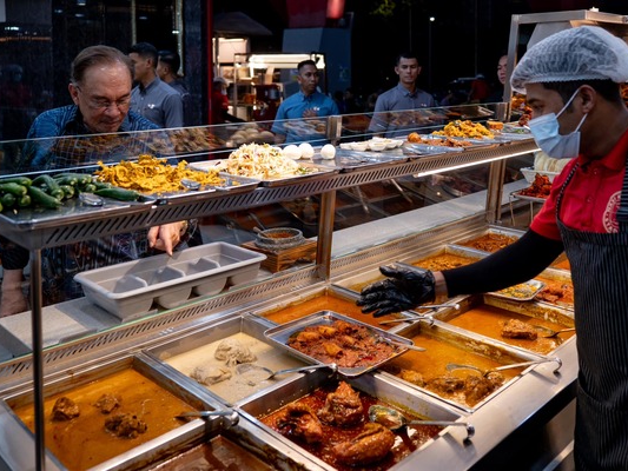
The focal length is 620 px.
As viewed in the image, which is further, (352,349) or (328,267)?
(328,267)

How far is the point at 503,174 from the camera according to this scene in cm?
448

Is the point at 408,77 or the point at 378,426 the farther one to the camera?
the point at 408,77

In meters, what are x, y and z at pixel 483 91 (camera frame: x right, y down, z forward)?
(2.79, -2.37, 10.18)

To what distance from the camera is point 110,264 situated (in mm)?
2909

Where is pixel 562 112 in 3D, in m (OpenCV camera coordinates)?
(0.73, -0.36, 1.81)

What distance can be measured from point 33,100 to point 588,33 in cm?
794

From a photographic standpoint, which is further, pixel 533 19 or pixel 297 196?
pixel 533 19

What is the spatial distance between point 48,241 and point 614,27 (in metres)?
5.11

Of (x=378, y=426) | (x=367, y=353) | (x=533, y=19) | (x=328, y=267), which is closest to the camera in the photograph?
(x=378, y=426)

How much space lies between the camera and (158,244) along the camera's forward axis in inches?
115

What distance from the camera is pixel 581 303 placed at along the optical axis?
6.35 ft

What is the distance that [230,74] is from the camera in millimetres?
12570

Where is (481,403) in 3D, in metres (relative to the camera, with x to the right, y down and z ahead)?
(0.60, 0.60, 2.20)

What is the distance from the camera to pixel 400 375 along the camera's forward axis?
246cm

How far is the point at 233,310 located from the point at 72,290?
709 mm

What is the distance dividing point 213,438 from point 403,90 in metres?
5.64

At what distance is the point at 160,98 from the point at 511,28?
3.07m

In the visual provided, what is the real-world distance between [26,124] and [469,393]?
7959 millimetres

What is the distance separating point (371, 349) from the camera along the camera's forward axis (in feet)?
8.34

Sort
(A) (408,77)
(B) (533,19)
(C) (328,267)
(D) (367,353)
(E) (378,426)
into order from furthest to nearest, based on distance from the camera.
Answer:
(A) (408,77) → (B) (533,19) → (C) (328,267) → (D) (367,353) → (E) (378,426)

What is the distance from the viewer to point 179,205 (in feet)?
6.25

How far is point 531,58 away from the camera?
6.10 feet
